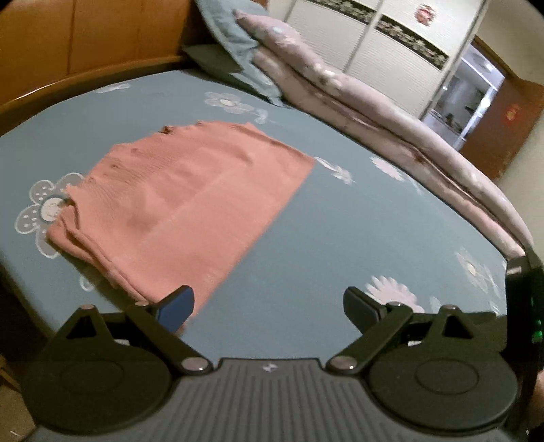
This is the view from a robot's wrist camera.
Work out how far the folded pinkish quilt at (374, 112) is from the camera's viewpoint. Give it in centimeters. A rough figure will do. 81 cm
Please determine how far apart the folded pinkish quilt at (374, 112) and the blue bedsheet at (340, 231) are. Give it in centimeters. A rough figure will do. 61 cm
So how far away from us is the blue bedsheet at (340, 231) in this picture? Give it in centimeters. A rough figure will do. 46 cm
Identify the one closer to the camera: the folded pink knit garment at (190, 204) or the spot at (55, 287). the spot at (55, 287)
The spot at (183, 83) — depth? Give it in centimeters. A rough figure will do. 71 cm
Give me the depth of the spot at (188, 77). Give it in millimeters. 769 mm
